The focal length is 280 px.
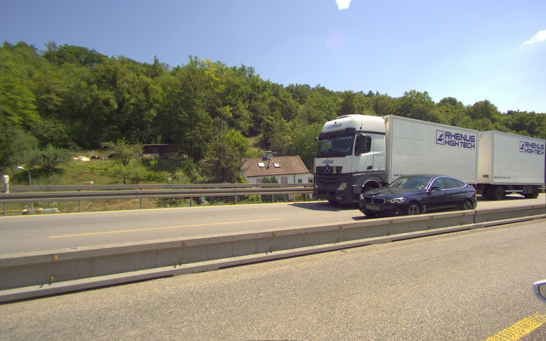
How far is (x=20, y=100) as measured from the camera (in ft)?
164

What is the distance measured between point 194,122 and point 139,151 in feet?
48.8

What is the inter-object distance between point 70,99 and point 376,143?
2840 inches

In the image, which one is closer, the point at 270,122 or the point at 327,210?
the point at 327,210

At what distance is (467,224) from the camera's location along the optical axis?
786 cm

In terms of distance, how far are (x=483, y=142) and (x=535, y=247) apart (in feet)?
46.7

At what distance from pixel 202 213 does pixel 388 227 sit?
224 inches

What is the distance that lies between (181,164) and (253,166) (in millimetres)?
17637

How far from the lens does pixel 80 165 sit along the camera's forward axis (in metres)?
49.6

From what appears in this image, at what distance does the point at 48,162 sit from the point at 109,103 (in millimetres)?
19223

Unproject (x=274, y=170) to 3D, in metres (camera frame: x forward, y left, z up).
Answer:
(46.75, 0.08, 0.36)

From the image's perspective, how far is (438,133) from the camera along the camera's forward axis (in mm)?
14313

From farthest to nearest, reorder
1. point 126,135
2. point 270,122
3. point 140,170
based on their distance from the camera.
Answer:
point 270,122, point 126,135, point 140,170

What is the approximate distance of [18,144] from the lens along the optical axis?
4583 cm

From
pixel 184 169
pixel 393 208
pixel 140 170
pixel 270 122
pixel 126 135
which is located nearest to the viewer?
pixel 393 208

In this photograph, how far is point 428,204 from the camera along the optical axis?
353 inches

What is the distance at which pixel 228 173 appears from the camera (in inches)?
1403

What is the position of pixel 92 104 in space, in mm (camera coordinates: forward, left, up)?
(56471, 36730, 13184)

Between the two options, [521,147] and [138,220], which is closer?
[138,220]

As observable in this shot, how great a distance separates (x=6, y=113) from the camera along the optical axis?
49.0 meters

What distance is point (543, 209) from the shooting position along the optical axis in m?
10.6

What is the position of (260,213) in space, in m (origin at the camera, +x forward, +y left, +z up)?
(9.55, 0.48, -1.35)

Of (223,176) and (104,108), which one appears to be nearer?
(223,176)
